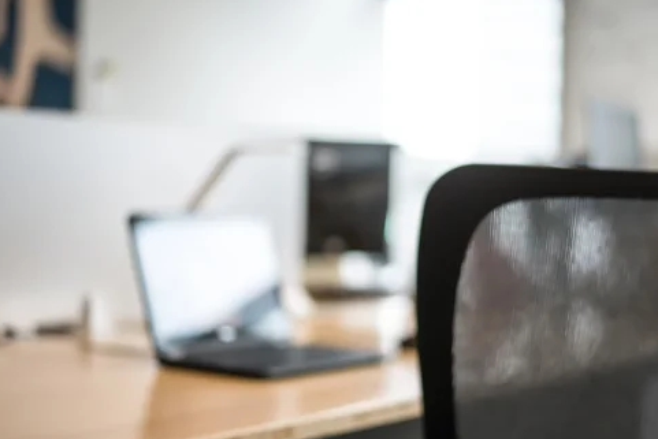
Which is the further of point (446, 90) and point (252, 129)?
point (446, 90)

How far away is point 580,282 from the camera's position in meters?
1.05

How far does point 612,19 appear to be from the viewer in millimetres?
4494

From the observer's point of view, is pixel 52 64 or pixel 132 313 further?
pixel 52 64

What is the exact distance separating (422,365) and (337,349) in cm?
78

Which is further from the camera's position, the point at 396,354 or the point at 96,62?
the point at 96,62

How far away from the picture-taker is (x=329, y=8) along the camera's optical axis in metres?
5.10

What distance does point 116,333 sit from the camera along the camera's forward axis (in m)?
2.04

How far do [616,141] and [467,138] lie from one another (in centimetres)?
215

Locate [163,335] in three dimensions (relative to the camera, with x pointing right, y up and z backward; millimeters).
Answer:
(-270, -190, -1761)

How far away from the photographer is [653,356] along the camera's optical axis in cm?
107

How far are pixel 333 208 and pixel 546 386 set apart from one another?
1.45 meters

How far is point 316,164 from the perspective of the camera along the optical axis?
2.44 meters

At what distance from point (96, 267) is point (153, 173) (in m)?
0.24

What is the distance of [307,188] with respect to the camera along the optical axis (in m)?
2.45

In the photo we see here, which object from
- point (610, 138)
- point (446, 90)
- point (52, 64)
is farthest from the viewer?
point (446, 90)

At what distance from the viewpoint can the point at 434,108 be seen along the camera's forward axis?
515 centimetres

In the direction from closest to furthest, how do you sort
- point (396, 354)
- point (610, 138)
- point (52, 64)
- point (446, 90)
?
point (396, 354) < point (610, 138) < point (52, 64) < point (446, 90)

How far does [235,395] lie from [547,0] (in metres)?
3.68

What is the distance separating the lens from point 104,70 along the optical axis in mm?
4328

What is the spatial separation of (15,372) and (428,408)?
2.60ft

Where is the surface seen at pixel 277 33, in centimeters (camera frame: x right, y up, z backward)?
(-24, 85, -492)

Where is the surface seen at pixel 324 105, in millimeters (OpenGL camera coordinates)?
(-19, 532, -5043)
